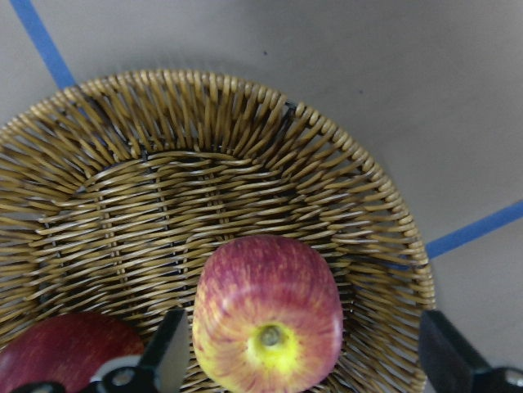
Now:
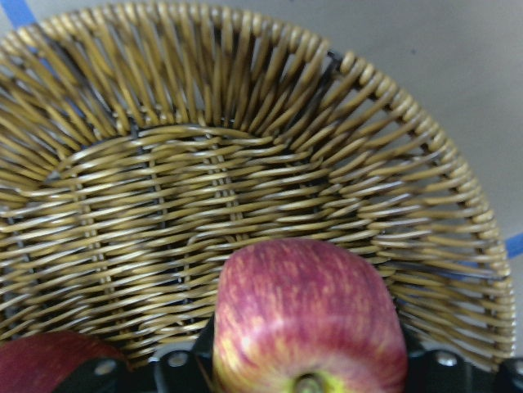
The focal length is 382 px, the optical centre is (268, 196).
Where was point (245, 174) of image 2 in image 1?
[231, 187]
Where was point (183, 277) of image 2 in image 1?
[182, 269]
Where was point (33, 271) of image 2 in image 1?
[64, 265]
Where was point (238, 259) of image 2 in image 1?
[222, 249]
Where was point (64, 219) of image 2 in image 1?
[88, 223]
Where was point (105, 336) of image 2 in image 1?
[120, 317]
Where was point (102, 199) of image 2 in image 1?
[119, 208]
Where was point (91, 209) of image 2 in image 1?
[110, 215]
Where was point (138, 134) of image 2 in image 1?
[147, 158]
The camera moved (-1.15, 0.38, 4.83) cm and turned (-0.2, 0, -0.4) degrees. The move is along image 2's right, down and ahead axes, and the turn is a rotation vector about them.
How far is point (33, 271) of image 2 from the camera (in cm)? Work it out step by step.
Same point in image 1: (64, 265)
Lens distortion: small
With the camera's turn undone = (64, 265) rotated by (0.2, 0, 0.4) degrees = (64, 262)
Parallax in x = 64 - 33 = 31 px
Pixels from centre = 64 - 268 = -204 px
Depth = (focal length * move right - pixels from centre * move ahead) / parallax = (382 * (-1.15) - (-204) * 4.83) / 31 = (-439.3 - (-985.32)) / 31 = 546.02 / 31 = 17.6 cm
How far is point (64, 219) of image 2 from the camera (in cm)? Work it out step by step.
Same point in image 1: (88, 223)
Lens distortion: small
With the camera's turn undone = (88, 223) rotated by (0.2, 0, 0.4) degrees = (88, 220)
Parallax in x = 88 - 64 = 24 px
Pixels from centre = 88 - 268 = -180 px
Depth = (focal length * move right - pixels from centre * move ahead) / parallax = (382 * (-1.15) - (-180) * 4.83) / 24 = (-439.3 - (-869.4)) / 24 = 430.1 / 24 = 17.9 cm
